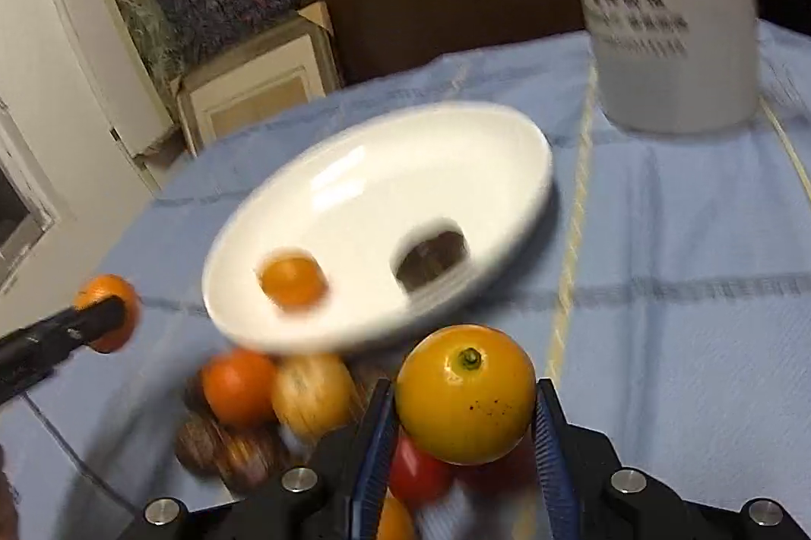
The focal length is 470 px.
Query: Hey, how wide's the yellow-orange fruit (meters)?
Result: ~0.034 metres
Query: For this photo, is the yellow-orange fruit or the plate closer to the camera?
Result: The yellow-orange fruit
